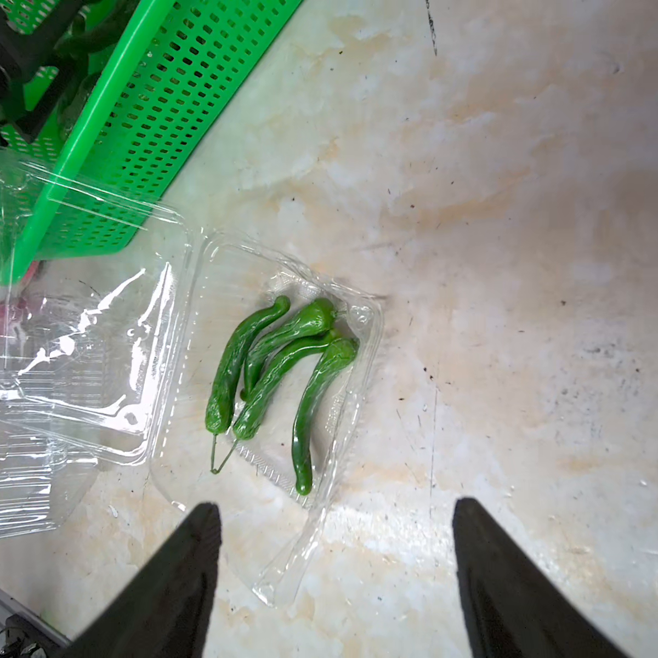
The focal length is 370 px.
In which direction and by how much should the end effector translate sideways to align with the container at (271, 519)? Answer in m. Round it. Left: 0.04 metres
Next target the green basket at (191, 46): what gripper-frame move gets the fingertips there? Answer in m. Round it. Left: 0.09 metres; up: 0.13 metres; forward: 0.21 metres
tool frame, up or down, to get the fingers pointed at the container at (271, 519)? Down
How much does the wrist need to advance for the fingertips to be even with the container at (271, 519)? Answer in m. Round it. About 0.12 metres
